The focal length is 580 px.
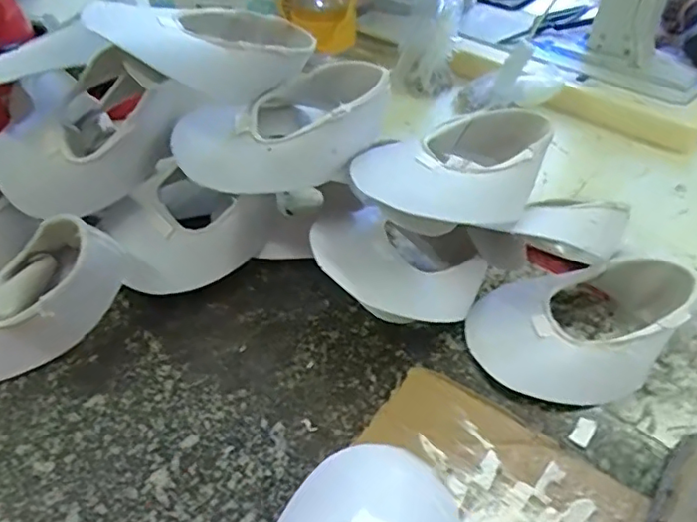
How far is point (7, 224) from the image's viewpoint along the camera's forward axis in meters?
0.514

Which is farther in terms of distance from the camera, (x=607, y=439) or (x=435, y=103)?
(x=435, y=103)

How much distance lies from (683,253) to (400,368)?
27.8 cm

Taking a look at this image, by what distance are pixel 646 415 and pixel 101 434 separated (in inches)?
15.38

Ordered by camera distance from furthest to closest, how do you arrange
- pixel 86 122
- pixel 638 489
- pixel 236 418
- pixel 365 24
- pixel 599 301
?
pixel 365 24
pixel 86 122
pixel 599 301
pixel 236 418
pixel 638 489

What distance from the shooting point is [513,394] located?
0.414 meters

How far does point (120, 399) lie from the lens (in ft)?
1.404

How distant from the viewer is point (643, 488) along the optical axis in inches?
14.20

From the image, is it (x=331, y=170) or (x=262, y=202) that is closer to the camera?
(x=331, y=170)

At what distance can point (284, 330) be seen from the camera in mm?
463

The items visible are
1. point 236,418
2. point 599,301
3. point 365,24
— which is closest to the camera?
point 236,418

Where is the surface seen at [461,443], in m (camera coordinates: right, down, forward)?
(0.074, 0.120, 0.379)

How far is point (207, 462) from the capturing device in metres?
0.389

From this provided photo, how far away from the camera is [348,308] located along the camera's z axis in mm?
474

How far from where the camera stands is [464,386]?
1.366 ft

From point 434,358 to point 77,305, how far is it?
27.4cm

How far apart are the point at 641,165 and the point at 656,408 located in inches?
11.68

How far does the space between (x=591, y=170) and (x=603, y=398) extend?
29.8 cm

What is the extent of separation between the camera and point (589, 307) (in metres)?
0.497

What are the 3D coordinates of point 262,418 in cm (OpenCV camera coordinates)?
(-6.1, 11.1, 41.0)

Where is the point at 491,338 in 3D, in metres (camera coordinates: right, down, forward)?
(0.108, 0.059, 0.437)

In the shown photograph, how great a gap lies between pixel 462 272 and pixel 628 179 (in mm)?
251

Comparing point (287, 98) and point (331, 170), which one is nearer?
point (331, 170)
